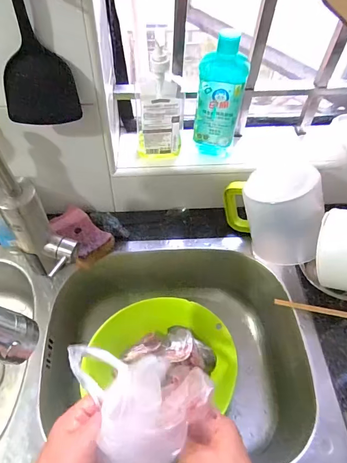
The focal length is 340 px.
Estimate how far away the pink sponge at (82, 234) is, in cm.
61.6
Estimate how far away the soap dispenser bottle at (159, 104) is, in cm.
54.8
